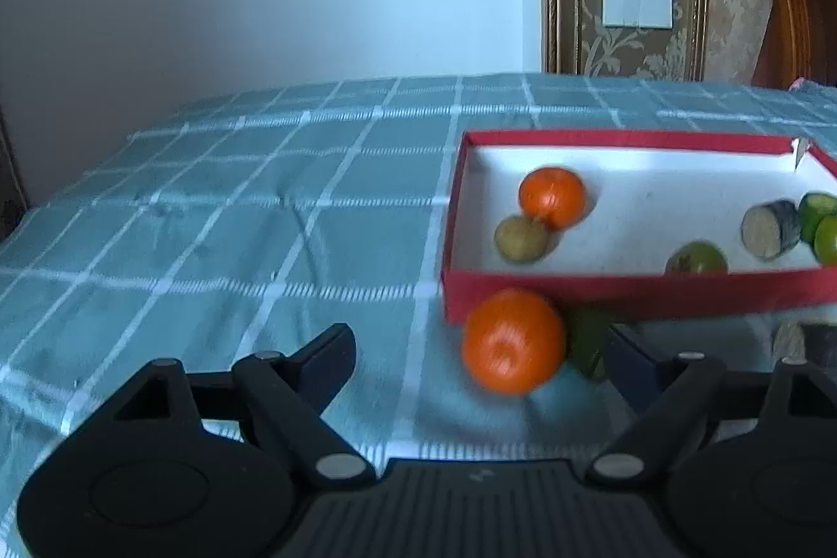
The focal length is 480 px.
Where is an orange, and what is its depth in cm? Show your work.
Pixel: (512, 342)
Edges: (470, 375), (555, 310)
Apparent size = sqrt((555 - 470)^2 + (375 - 310)^2) = 107 px
Actual size ≈ 4.3 cm
Depth = focal length * actual size / apparent size = 480 * 4.3 / 107 = 19.3 cm
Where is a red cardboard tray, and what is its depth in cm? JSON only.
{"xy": [660, 190], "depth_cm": 34.4}
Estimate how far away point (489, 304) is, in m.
0.19
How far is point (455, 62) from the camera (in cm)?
91.2
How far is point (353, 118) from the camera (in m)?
0.52
